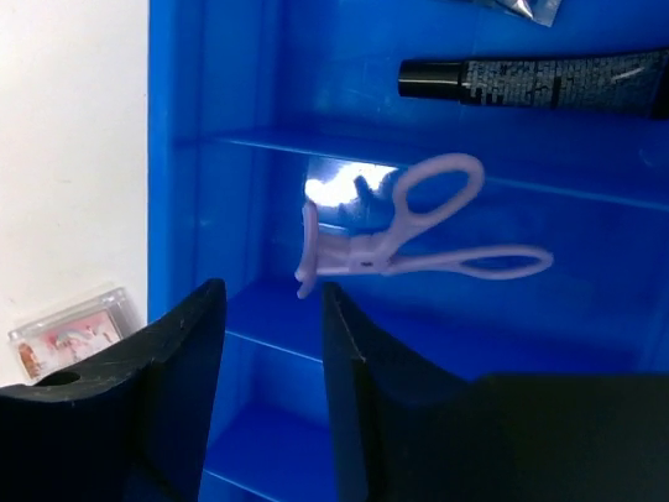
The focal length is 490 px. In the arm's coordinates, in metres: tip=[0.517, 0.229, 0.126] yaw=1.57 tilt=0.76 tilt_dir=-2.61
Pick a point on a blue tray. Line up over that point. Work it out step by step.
Blue tray: at (281, 41)
Going straight down, the gripper lands at: (362, 229)
Offset right in the picture ≈ -0.044 m
Offset up in the picture ≈ 0.085 m
Picture right, in the arm's axes = (cos(yaw), sin(yaw)) = (cos(1.57), sin(1.57)) = (0.001, 1.000)
Picture up, in the arm's axes = (-sin(yaw), cos(yaw)) = (-1.000, 0.001)
Move = offset right × picture right + offset up × picture up = -0.044 × (0.001, 1.000) + 0.085 × (-1.000, 0.001) = (-0.085, -0.044) m
New position = tip + move = (0.517, 0.229) + (-0.085, -0.044) = (0.432, 0.185) m
Distance to move = √((-0.085)² + (-0.044)²) = 0.096 m
Lined up before the move (within 0.02 m)? 0.096 ≥ 0.02, so no
